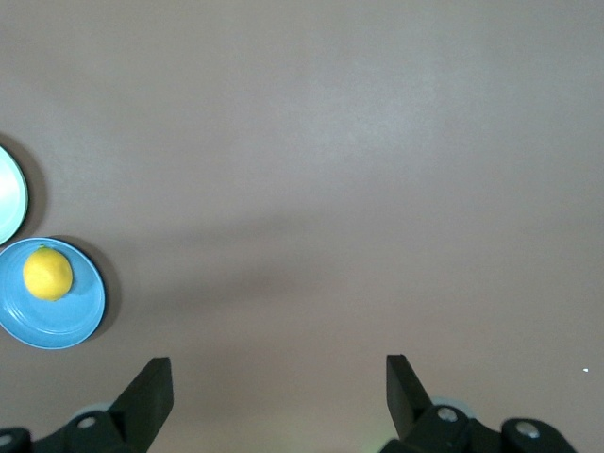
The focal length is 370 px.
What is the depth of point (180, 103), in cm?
57.8
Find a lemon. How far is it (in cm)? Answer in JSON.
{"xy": [47, 272], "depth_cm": 57.9}
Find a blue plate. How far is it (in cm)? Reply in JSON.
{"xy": [66, 322], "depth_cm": 64.2}
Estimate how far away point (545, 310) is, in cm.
62.5
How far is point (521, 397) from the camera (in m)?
0.655
